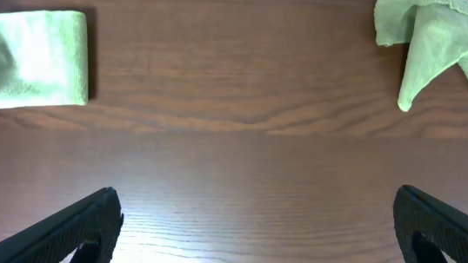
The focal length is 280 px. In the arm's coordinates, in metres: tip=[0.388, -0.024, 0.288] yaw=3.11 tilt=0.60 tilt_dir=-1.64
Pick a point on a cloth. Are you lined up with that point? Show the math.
Cloth: at (456, 33)
Spot straight below the gripper: (245, 166)
Offset right in the image ≈ 0.276 m
Offset up in the image ≈ 0.177 m
Image right, in the arm's axes = (cos(yaw), sin(yaw)) = (cos(3.11), sin(3.11)) = (-1.000, 0.032)
Image up, in the arm's axes = (-sin(yaw), cos(yaw)) = (-0.032, -1.000)
Move = offset right × image right + offset up × image up = 0.276 × (-1.000, 0.032) + 0.177 × (-0.032, -1.000) = (-0.282, -0.168) m
New position = tip + move = (0.388, -0.024) + (-0.282, -0.168) = (0.106, -0.192) m
Length of the move = √((-0.282)² + (-0.168)²) = 0.328 m
Lined up (within 0.02 m)? 0.328 ≥ 0.02, so no
